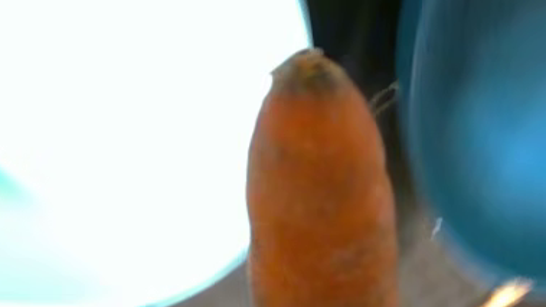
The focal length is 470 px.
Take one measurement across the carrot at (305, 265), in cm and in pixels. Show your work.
Physical size ≈ 2.4 cm
Opposite edges: (249, 267), (396, 264)
Size in pixels = sqrt((396 - 249)^2 + (267 - 264)^2) = 147 px
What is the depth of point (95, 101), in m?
0.14
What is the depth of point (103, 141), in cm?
15.0
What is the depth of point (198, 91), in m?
0.15
